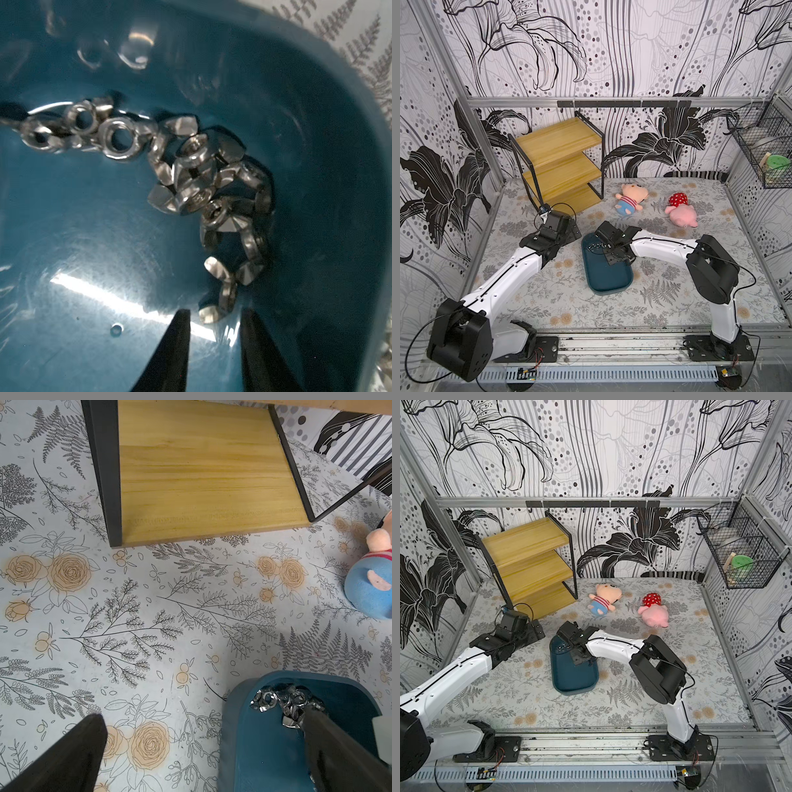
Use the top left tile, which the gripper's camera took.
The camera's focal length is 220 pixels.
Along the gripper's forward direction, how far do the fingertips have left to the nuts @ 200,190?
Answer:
3.1 cm.
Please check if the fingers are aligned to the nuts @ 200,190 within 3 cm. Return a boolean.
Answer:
False
